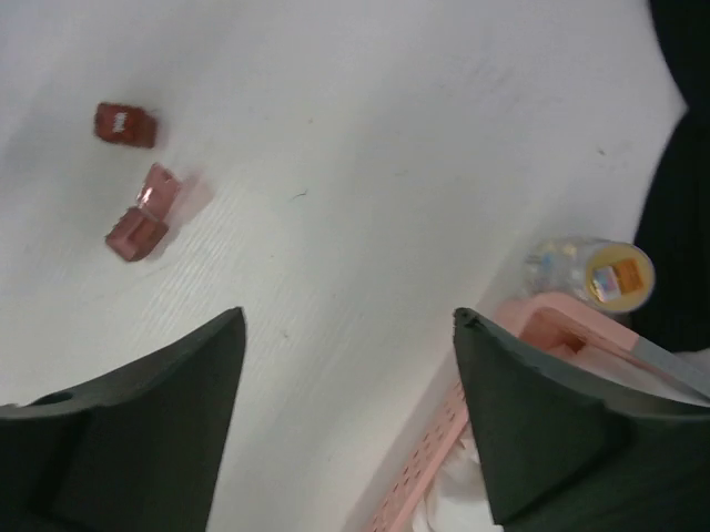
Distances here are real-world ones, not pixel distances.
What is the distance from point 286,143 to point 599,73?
246mm

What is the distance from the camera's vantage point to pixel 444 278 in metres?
0.337

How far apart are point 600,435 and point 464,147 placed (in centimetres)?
30.0

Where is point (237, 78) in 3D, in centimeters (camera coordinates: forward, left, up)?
(34.3, 9.3, 15.1)

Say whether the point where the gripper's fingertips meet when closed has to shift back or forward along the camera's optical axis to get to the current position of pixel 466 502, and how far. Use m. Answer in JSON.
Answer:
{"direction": "forward", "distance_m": 0.095}

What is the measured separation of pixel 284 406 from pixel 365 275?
0.406 ft

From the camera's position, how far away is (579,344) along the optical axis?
310 mm

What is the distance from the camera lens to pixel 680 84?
1.055 feet

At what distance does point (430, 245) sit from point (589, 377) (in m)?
0.253

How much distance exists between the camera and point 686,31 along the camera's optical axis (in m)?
0.313

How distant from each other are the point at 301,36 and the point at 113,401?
33.8 centimetres

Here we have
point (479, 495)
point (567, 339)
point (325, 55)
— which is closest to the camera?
point (479, 495)

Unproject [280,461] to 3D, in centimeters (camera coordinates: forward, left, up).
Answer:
(34.9, 6.0, -15.7)

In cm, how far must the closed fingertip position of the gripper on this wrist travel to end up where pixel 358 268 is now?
19.2

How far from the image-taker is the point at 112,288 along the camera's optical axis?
1.158 feet

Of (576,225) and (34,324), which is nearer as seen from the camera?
(576,225)

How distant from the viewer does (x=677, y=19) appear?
31.4 cm

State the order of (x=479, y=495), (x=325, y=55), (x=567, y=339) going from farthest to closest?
1. (x=325, y=55)
2. (x=567, y=339)
3. (x=479, y=495)

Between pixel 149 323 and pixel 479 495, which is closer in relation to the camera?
pixel 479 495

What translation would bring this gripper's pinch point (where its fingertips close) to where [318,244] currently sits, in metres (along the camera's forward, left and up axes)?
(0.193, 0.026, 0.035)

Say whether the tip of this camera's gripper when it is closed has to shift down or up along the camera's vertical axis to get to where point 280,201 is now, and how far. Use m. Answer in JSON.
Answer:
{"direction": "up", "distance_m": 0.069}

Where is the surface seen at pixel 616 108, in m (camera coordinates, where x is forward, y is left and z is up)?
(0.327, -0.199, 0.122)

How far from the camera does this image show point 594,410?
6.5 centimetres

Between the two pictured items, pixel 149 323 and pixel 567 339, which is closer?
pixel 567 339

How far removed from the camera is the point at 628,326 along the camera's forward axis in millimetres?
328

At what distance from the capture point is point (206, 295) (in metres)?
0.349

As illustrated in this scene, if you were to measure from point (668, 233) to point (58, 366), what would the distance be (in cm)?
49.4
